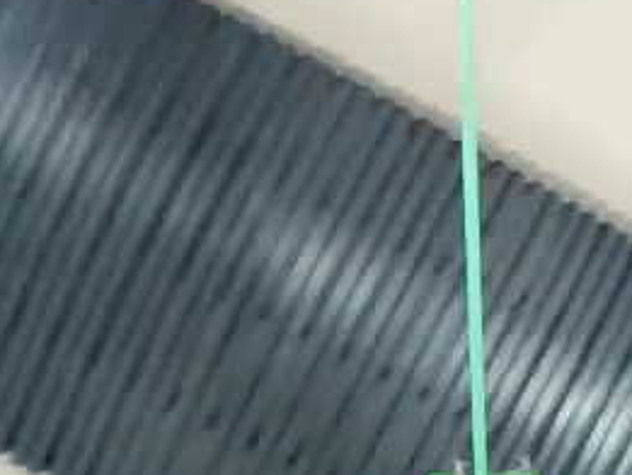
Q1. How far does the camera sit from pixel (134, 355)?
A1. Somewhere near 30.4 cm.

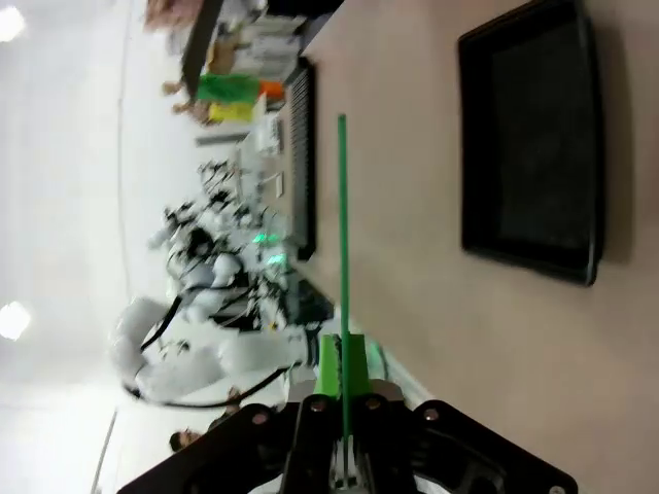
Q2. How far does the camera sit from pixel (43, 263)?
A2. Somewhere near 439.9 cm.

